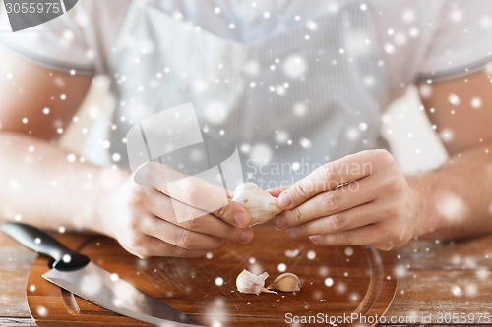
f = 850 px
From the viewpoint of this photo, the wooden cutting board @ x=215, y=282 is 0.67 metres away.
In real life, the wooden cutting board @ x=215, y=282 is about 0.29 metres long.
